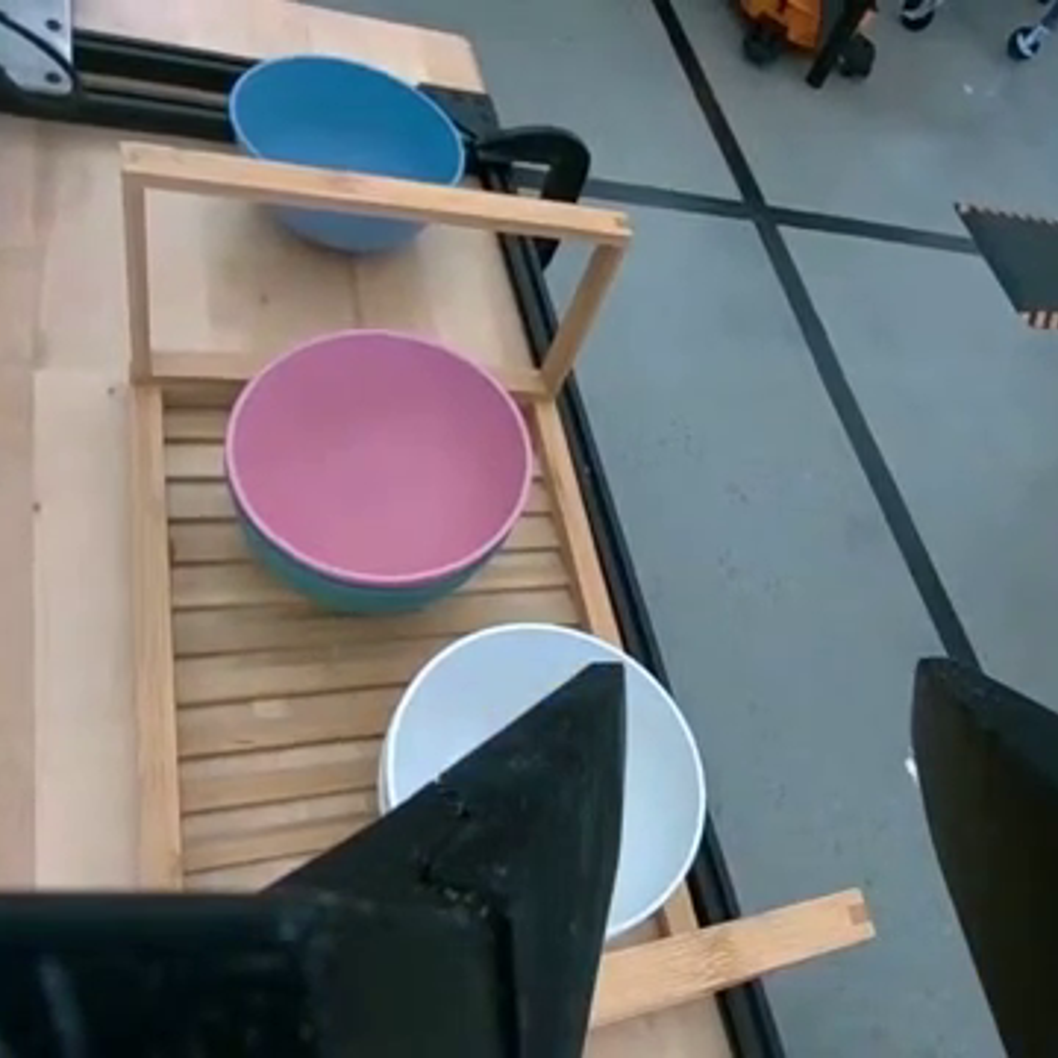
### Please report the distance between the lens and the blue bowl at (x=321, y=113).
Depth: 26.1 inches.

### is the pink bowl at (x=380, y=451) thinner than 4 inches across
No

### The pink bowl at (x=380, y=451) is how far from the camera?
20.6 inches or so.

